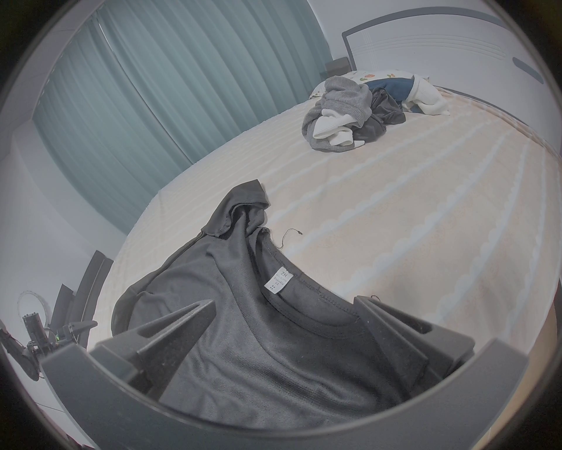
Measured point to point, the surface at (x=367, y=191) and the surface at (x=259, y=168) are 0.295 m apart.
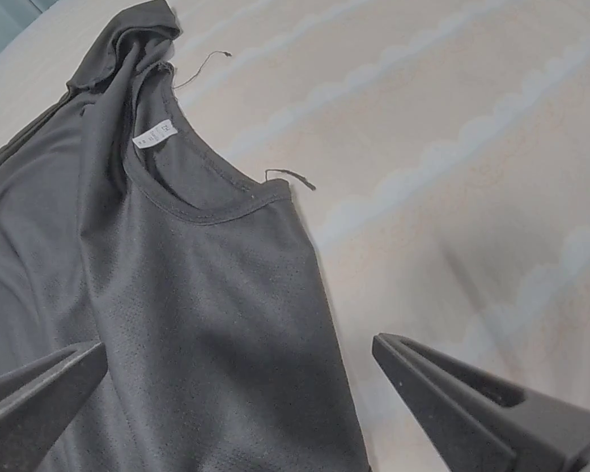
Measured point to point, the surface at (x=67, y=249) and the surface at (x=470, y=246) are 0.245 m apart.
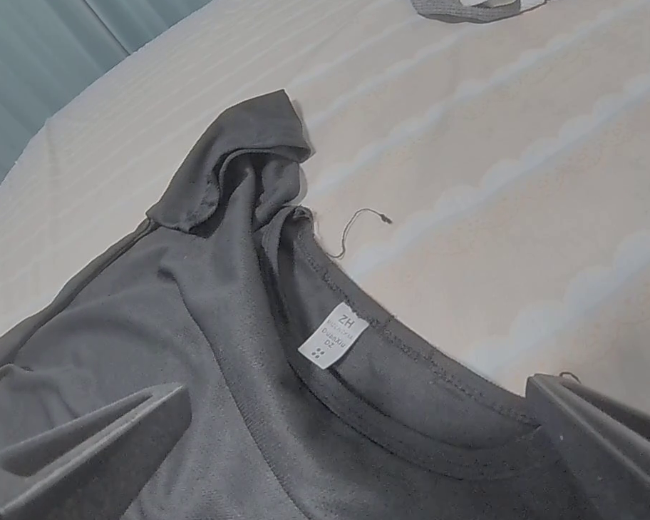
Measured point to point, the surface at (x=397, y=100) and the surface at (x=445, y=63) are 0.053 m apart.
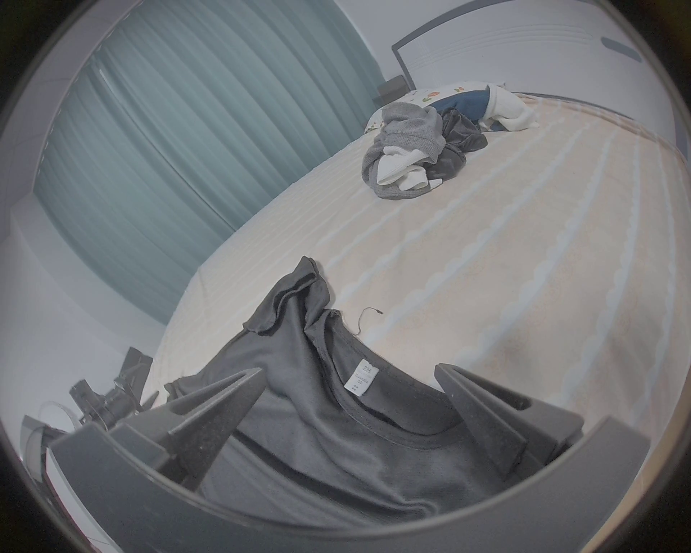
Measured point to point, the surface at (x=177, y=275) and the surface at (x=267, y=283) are 1.875 m apart.
